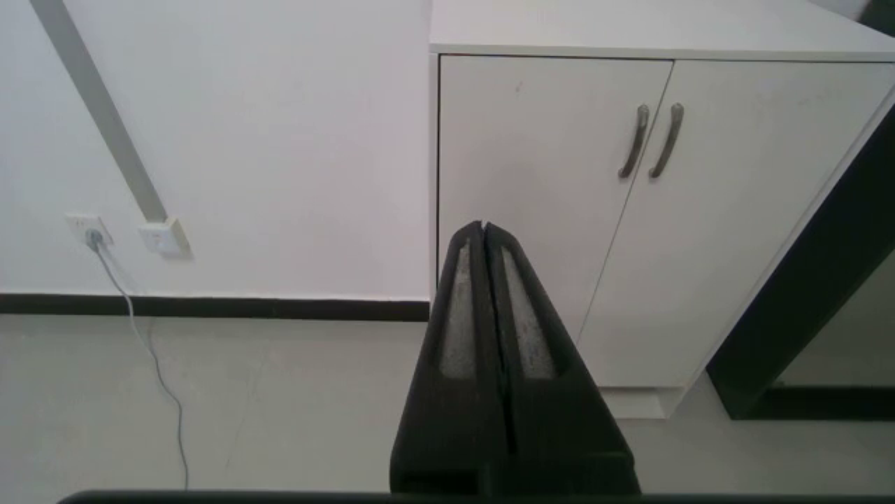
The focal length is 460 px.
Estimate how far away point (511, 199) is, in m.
0.619
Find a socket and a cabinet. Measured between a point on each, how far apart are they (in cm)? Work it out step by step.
Socket: at (88, 231), depth ≈ 103.5 cm
Cabinet: at (560, 182), depth ≈ 60.3 cm
Offset across the image ≈ 95.1 cm
Depth offset = 103.5 - 60.3 = 43.2 cm
Distance = √(offset across the image² + depth offset²) = √(95.1² + 43.2²) = 104.5 cm
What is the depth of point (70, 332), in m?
1.188
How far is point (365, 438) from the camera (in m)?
1.016
